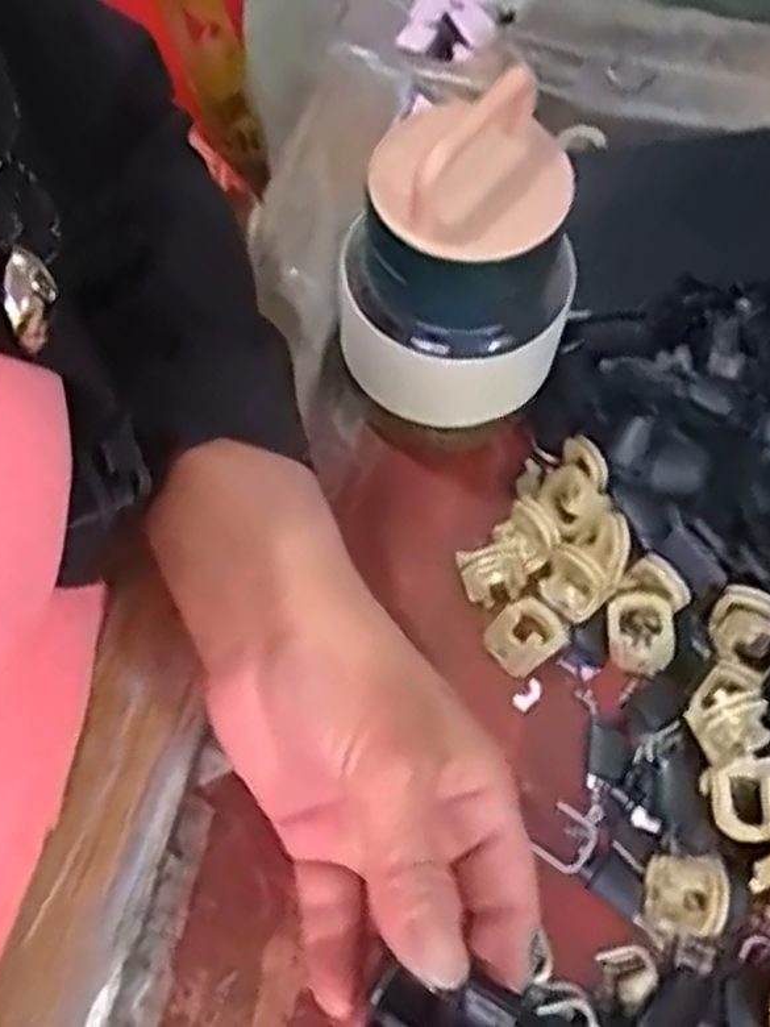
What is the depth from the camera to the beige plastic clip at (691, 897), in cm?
30.0
